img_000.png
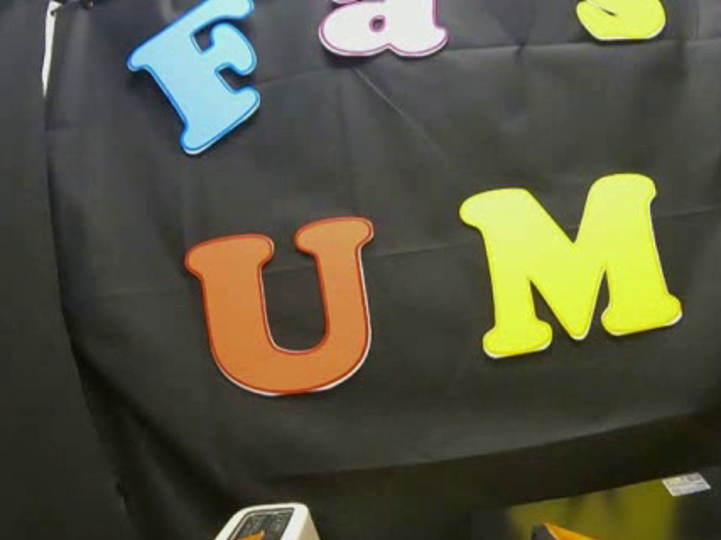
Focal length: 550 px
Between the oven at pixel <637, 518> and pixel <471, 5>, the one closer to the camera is the oven at pixel <637, 518>.
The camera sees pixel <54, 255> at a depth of 79.0 centimetres.
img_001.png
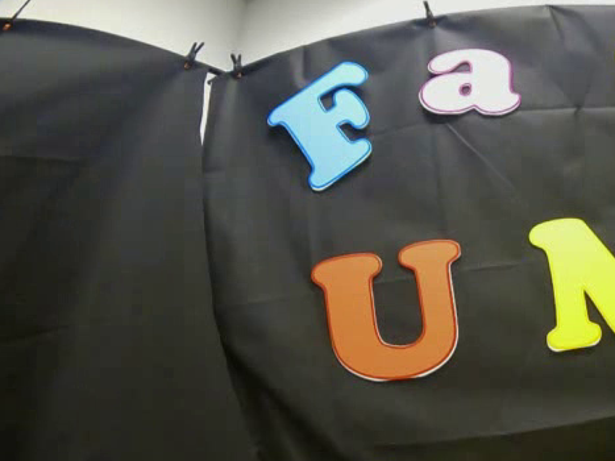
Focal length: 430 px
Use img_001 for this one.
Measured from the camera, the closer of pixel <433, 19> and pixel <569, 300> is pixel <569, 300>.
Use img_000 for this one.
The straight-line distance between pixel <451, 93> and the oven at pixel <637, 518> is 71.6 centimetres.
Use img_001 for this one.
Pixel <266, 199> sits 94.1 centimetres from the camera.
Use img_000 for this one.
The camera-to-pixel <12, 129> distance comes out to 73.8 centimetres.
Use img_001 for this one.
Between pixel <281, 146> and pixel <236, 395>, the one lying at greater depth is pixel <281, 146>.
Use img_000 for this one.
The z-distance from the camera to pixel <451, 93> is 80.1 centimetres.
